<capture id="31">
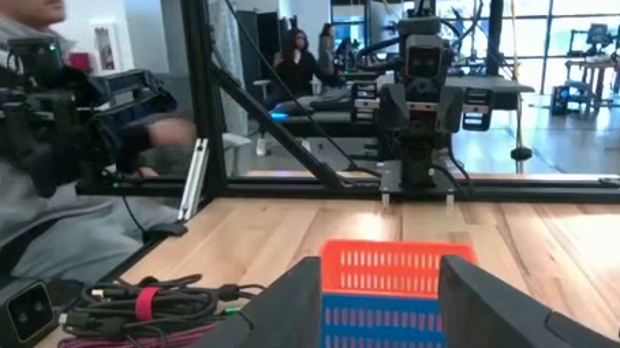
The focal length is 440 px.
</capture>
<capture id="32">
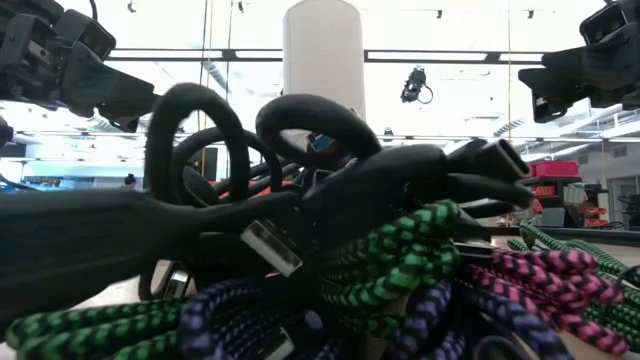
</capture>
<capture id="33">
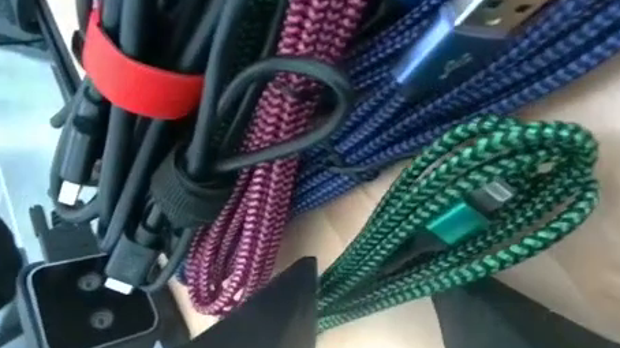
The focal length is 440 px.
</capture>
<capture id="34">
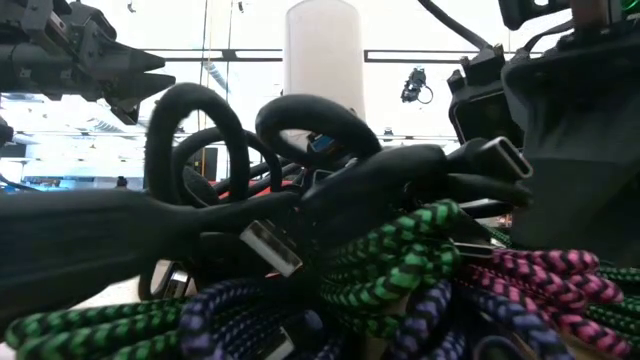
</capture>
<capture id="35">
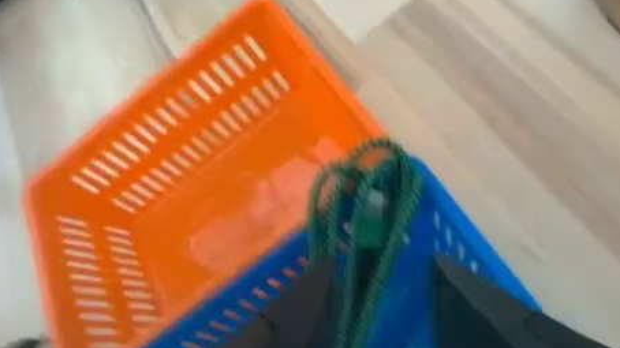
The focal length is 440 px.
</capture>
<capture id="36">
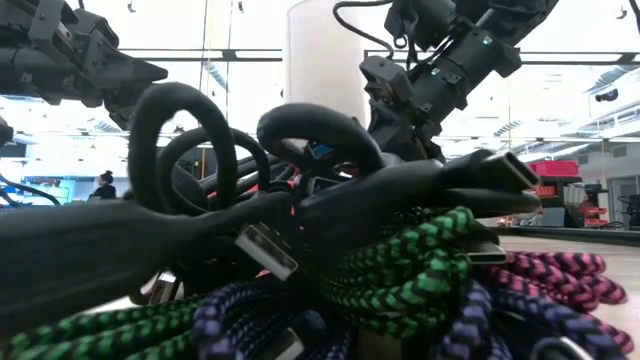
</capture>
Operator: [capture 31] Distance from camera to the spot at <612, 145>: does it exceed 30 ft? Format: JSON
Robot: {"result": false}
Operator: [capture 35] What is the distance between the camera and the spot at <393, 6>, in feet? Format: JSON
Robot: {"result_ft": 0.8}
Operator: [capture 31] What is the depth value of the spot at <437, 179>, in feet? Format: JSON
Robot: {"result_ft": 2.5}
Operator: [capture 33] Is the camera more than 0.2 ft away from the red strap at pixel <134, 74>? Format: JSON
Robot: {"result": true}
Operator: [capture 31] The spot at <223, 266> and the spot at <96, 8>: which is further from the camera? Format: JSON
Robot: {"result": "spot at <96, 8>"}
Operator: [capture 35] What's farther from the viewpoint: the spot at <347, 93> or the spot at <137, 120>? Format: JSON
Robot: {"result": "spot at <137, 120>"}
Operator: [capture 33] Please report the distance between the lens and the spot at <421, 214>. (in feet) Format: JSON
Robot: {"result_ft": 0.3}
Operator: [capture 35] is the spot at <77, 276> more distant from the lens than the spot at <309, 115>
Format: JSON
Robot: {"result": false}
